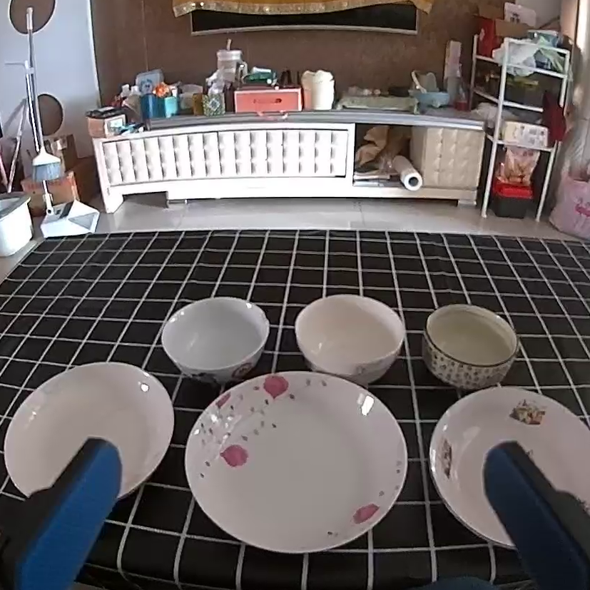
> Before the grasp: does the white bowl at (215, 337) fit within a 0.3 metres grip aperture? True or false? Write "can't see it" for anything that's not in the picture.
true
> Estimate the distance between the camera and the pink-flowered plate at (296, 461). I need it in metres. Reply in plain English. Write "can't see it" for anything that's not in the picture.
The pink-flowered plate at (296, 461) appears at a camera distance of 0.387 metres.
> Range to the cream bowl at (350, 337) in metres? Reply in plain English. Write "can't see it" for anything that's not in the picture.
Measured from the camera, the cream bowl at (350, 337) is 0.493 metres away.
